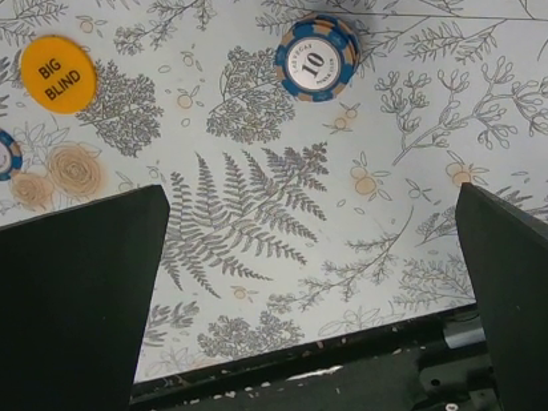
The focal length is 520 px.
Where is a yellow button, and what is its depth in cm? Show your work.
Pixel: (57, 72)
Edge pixels: (30, 45), (88, 103)
Apparent span = √((88 − 30)² + (103 − 45)²) = 82 px
True span ≈ 4.9 cm
Depth = focal length × true span ÷ apparent span = 520 × 4.9 ÷ 82 = 31.1 cm
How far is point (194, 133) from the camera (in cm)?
32.6
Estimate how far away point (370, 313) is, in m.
0.359
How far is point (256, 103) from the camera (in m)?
0.313
